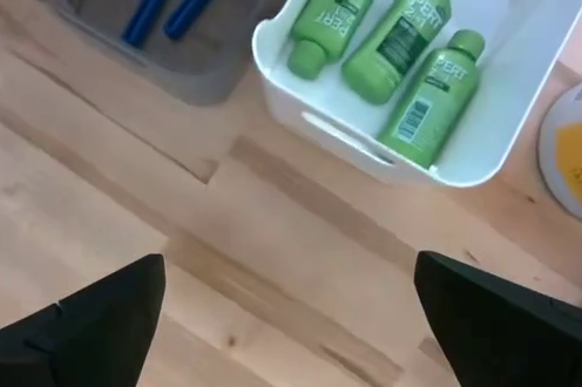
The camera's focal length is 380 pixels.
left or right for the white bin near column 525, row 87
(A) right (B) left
A
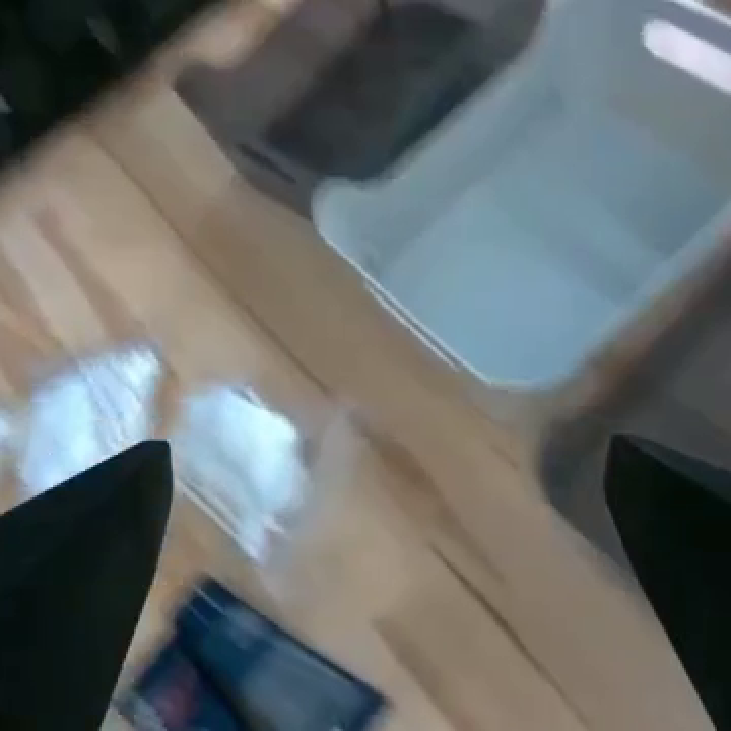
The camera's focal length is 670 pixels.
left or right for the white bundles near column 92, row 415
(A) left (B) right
A
